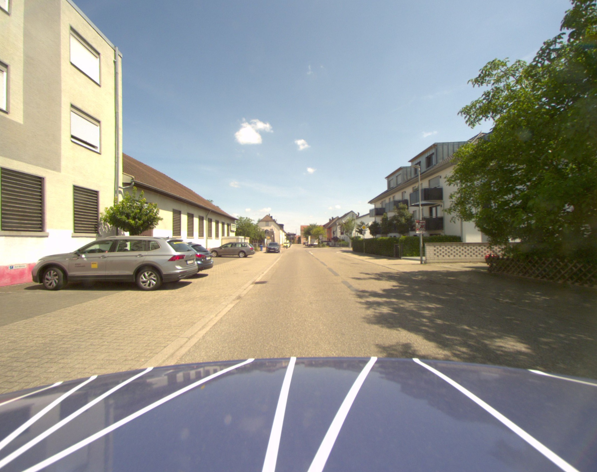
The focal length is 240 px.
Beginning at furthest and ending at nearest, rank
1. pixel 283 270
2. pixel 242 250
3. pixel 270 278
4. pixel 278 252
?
pixel 278 252
pixel 242 250
pixel 283 270
pixel 270 278

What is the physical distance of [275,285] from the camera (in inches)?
359

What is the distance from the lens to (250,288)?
880cm

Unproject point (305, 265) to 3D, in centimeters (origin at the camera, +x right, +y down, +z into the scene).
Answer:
(54, 213, 1740)

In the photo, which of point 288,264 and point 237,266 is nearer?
point 237,266

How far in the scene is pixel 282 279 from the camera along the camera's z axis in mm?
10488

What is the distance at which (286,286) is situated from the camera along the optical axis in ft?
29.2

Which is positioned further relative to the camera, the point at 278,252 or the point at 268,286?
the point at 278,252

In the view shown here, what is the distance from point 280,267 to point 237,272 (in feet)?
11.1

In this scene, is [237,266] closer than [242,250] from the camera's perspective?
Yes

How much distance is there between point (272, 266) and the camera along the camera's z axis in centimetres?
1621

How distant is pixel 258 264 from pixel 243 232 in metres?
27.7

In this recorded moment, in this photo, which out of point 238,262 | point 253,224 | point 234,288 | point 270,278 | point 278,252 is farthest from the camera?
point 253,224

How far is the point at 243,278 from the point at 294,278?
233cm

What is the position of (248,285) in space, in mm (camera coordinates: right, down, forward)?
(-1959, 1905, 9196)

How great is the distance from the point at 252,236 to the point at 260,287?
1400 inches

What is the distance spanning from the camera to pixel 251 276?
11422mm

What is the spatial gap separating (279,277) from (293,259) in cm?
1009

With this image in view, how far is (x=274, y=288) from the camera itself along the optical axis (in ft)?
28.1

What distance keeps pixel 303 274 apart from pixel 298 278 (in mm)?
1265

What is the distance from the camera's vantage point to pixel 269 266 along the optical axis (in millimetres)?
15747

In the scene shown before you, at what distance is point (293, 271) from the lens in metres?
13.1

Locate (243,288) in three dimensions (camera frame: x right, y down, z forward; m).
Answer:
(-1.96, 1.87, 8.44)
